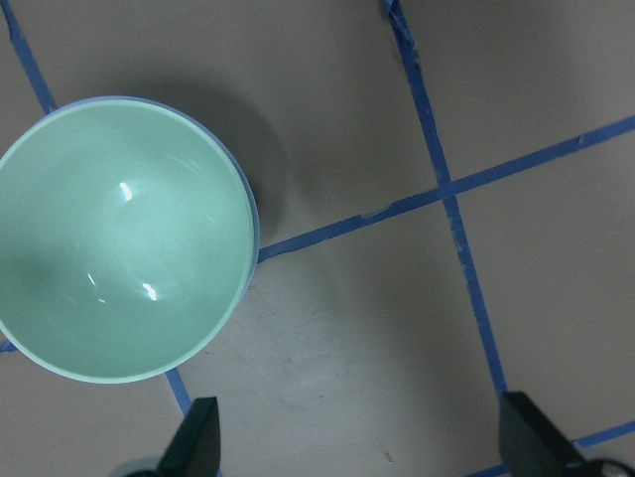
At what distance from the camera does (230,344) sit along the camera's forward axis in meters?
0.35

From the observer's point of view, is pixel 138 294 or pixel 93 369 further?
pixel 138 294

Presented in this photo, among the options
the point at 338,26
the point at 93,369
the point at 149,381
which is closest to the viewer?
the point at 93,369

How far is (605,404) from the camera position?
0.38m

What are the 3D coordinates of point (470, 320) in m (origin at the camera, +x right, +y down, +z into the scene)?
(0.117, 0.062, 0.356)

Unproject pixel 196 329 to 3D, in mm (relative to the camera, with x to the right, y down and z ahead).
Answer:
(-75, 54, 280)

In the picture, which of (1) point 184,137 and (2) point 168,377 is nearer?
(1) point 184,137

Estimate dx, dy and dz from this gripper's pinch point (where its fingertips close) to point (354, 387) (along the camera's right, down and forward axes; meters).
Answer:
(0.015, 0.058, 0.204)

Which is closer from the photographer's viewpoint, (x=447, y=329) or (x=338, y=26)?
(x=338, y=26)

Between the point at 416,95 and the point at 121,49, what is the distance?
0.662 feet

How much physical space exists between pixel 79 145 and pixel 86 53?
76mm

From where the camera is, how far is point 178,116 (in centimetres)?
25.2

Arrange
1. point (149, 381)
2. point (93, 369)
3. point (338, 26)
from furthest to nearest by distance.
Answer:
1. point (149, 381)
2. point (338, 26)
3. point (93, 369)

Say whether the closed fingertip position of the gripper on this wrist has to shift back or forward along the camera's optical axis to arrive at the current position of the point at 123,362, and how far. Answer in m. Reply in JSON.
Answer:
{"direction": "forward", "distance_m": 0.105}

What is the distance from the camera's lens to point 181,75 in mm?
312

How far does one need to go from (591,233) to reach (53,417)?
0.44 metres

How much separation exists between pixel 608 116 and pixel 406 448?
11.68 inches

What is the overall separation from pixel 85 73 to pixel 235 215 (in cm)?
14.3

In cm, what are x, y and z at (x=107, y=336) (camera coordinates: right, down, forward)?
(-13.1, 5.9, 28.3)

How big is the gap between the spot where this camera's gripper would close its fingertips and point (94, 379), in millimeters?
165

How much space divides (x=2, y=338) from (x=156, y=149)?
19.2 centimetres

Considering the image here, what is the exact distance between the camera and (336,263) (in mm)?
343

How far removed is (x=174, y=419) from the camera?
14.31 inches

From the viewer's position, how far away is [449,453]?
1.246 feet

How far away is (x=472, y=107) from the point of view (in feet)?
1.06

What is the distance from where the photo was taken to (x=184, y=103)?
0.32 meters

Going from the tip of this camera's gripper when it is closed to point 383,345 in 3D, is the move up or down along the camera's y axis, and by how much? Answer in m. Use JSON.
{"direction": "down", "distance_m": 0.024}
